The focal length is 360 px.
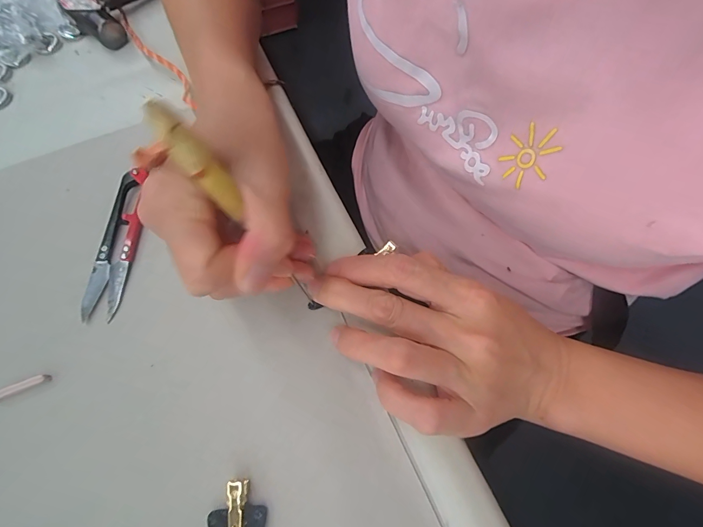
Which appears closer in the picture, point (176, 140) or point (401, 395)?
point (176, 140)

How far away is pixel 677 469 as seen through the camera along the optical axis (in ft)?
0.615

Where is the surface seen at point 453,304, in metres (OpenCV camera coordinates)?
(0.051, 0.021, 0.181)

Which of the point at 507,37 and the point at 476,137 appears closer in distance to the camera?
the point at 507,37

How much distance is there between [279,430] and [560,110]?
206 mm

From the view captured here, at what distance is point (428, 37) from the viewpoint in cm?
18.9

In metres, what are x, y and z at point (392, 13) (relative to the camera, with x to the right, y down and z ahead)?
(0.022, -0.134, 0.191)

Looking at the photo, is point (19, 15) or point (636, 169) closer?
point (636, 169)

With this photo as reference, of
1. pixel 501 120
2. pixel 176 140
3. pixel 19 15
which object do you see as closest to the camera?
pixel 176 140

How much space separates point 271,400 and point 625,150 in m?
0.203

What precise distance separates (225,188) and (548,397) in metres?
0.208

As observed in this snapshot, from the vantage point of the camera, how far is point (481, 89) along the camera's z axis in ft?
0.612

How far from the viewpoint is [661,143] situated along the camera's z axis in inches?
5.66

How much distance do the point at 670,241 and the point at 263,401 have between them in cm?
20.7

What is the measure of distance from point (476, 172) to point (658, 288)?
0.566ft

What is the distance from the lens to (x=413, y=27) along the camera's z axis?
0.190m

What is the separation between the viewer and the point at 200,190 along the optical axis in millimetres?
157

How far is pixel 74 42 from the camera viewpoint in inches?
12.72

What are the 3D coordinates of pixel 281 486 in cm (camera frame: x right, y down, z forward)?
(-3.4, 10.8, 17.3)

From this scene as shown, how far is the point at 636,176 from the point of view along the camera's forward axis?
0.507 feet

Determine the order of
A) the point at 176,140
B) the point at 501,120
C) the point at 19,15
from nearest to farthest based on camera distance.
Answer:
the point at 176,140, the point at 501,120, the point at 19,15

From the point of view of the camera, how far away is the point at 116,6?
0.331 meters

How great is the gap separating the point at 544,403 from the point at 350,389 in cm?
11.4
